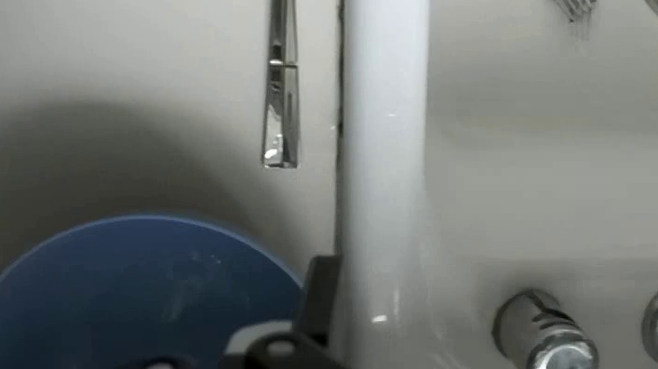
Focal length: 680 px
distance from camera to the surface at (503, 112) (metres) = 0.542
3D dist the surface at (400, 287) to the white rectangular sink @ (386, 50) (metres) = 0.137
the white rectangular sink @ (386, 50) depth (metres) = 0.356
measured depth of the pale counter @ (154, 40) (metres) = 0.355
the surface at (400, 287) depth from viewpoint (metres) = 0.396
